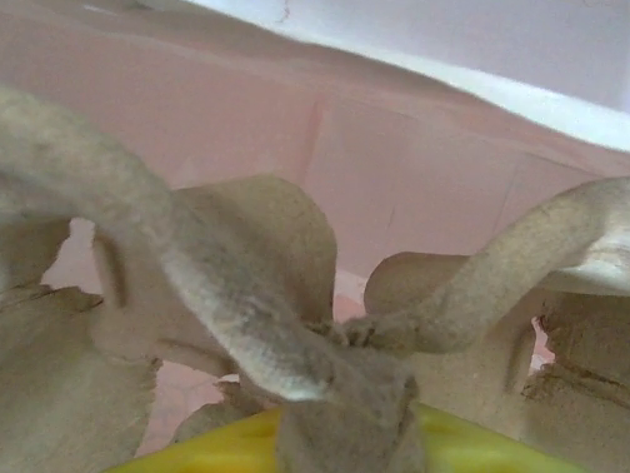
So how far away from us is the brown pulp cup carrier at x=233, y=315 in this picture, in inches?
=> Roughly 2.5 inches.
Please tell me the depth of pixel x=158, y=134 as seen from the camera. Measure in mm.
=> About 407 millimeters.
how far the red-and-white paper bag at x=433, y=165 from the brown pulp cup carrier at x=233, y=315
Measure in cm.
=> Somewhere around 28.7 centimeters.
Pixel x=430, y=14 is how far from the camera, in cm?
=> It's 32.7 centimeters away.
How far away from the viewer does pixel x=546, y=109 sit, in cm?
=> 30.3 centimeters, roughly.
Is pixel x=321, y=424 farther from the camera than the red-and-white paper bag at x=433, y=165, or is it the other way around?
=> Probably the red-and-white paper bag at x=433, y=165.
